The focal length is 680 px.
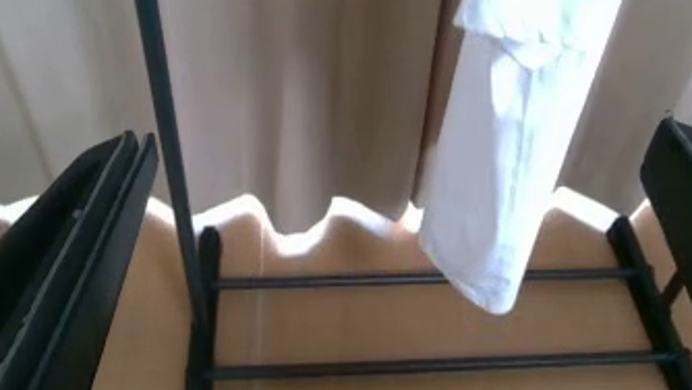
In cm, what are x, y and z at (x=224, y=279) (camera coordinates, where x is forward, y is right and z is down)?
(116.7, -20.9, 14.4)

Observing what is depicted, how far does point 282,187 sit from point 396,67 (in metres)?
0.304

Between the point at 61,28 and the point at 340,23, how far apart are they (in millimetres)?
401

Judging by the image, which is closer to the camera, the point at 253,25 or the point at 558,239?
the point at 253,25

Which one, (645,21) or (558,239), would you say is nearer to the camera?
(645,21)

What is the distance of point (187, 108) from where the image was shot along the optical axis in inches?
41.84

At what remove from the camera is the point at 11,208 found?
4.126ft

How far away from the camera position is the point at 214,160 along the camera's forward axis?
1.159 metres

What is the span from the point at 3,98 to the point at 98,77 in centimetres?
17.0

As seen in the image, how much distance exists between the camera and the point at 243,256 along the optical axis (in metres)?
1.217

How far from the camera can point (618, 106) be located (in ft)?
3.528

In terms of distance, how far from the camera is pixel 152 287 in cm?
118.5

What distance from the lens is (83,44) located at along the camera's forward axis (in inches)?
38.46

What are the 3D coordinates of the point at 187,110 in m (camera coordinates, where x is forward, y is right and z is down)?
(1.066, -0.251, -0.134)

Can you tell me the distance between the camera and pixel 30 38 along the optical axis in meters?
0.967

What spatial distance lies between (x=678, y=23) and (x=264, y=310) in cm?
78.4

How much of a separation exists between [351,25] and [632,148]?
0.529 metres

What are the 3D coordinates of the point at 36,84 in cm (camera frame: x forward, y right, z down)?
(102.7, -47.5, -17.1)

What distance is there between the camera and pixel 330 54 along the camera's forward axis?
1.019 metres

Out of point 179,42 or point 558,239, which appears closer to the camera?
point 179,42

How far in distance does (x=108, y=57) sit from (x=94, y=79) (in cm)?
5.3
